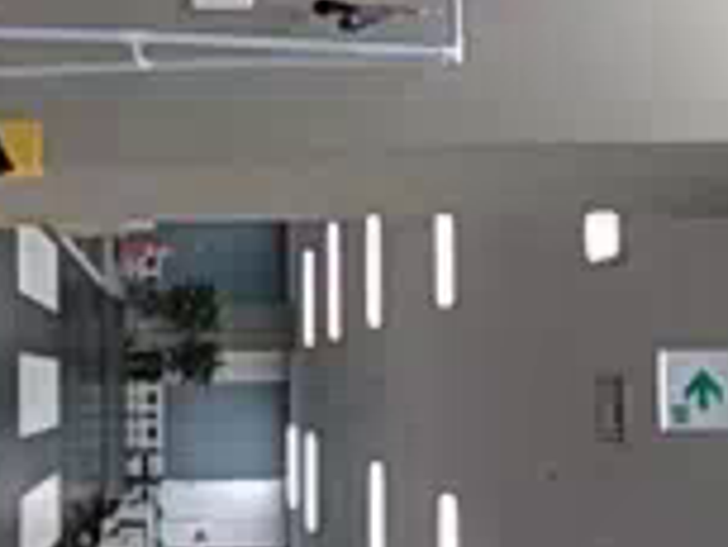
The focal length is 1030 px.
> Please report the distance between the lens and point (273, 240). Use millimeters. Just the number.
11186
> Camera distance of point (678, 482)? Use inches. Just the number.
142.9
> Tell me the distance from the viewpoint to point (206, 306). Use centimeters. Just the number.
1096.2
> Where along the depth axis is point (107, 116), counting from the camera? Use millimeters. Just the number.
2008
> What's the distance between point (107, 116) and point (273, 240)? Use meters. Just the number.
9.191
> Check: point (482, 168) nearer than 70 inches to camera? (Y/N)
N
